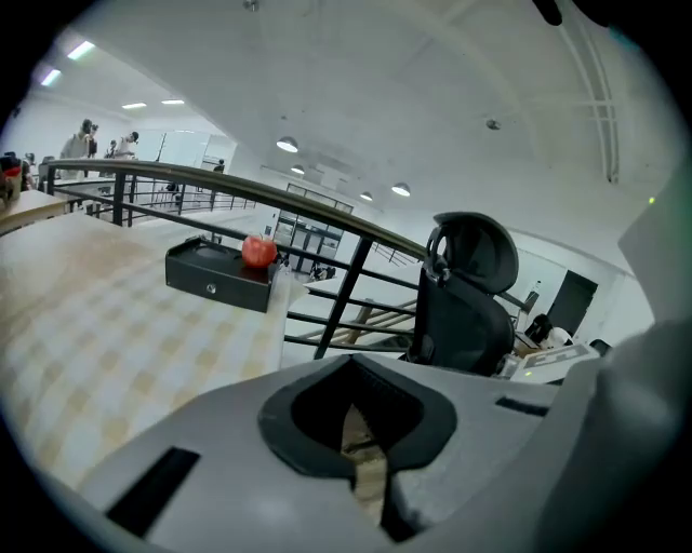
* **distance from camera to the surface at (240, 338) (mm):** 245
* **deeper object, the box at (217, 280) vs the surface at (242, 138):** surface at (242, 138)
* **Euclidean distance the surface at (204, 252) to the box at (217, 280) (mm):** 110
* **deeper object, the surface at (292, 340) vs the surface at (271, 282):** surface at (292, 340)
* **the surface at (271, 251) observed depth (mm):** 349
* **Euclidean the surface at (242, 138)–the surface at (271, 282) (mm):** 5853
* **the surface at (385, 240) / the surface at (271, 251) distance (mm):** 559
